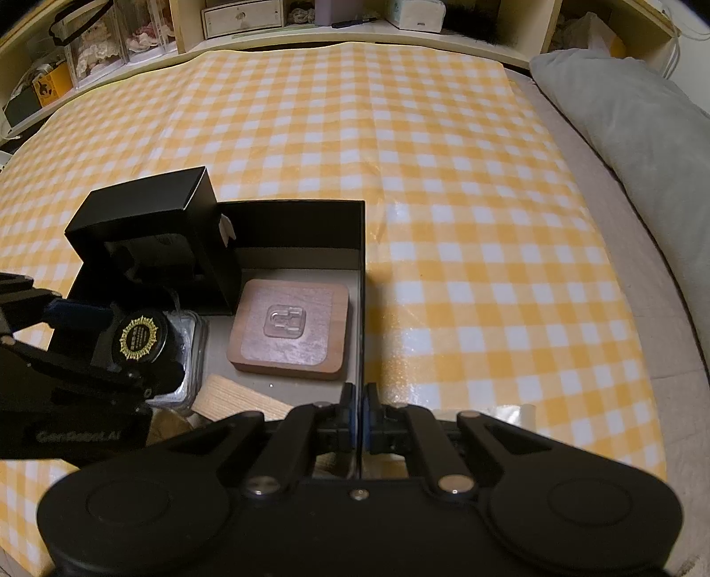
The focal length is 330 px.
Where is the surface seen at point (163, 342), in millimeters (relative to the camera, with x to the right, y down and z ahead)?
(-122, 21, 175)

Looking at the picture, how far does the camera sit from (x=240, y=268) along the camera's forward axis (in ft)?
0.760

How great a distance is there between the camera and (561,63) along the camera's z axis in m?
0.368

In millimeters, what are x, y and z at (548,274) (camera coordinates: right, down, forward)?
(160, -29, 252)

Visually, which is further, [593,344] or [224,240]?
[593,344]

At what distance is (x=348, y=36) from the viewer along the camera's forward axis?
43.7 centimetres

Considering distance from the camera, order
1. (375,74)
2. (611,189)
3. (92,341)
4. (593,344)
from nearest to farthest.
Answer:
1. (92,341)
2. (593,344)
3. (611,189)
4. (375,74)

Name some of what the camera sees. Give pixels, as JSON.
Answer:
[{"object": "black tray", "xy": [362, 284]}]

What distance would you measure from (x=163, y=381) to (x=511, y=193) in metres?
0.343

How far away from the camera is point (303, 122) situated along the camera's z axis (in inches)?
13.12

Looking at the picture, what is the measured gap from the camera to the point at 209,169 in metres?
0.297

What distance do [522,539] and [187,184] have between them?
19.8 centimetres

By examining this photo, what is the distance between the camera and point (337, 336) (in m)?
0.202

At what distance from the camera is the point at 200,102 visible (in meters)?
0.352

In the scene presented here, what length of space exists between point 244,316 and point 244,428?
0.141 meters

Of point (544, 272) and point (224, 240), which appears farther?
point (544, 272)

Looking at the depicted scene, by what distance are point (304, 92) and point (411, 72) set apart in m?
0.170

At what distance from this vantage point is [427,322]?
22.6 cm
